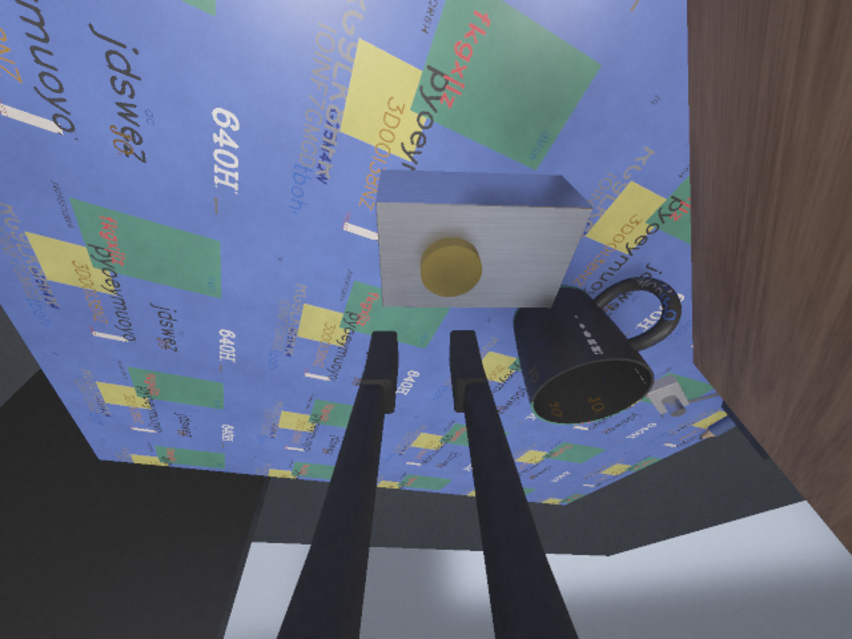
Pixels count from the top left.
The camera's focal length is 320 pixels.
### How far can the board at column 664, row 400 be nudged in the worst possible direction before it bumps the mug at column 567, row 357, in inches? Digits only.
5.8

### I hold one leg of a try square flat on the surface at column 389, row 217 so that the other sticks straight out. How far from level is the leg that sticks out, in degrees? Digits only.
90

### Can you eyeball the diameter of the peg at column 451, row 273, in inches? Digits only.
1.4

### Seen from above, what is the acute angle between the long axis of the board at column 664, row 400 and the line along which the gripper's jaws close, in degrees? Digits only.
49

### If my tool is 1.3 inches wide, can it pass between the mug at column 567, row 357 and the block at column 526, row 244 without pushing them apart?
No.

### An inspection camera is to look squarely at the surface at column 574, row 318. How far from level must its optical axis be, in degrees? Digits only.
5

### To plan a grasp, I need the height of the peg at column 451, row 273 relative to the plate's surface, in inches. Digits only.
0.3

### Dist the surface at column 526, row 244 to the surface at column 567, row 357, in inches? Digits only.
3.2

